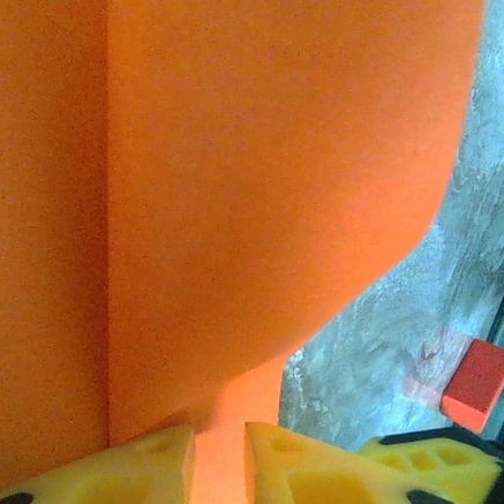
Query: Please give the three-axis offset from the jaws to the orange paper near [239, 174]. Answer in cm. No need to be exact. Reply in plain English.
Result: 0 centimeters to the right, 5 centimeters up and 1 centimeter forward, gripper frame.
